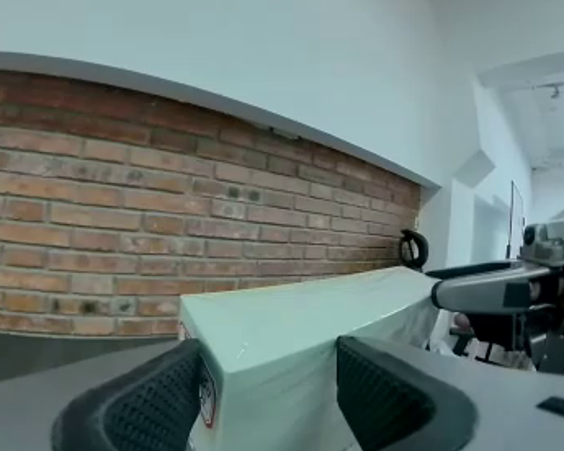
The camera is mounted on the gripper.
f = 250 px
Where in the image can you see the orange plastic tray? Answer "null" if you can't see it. null
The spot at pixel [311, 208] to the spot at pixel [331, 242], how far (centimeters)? about 17.0 cm
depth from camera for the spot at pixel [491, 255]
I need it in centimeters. about 202.2 cm
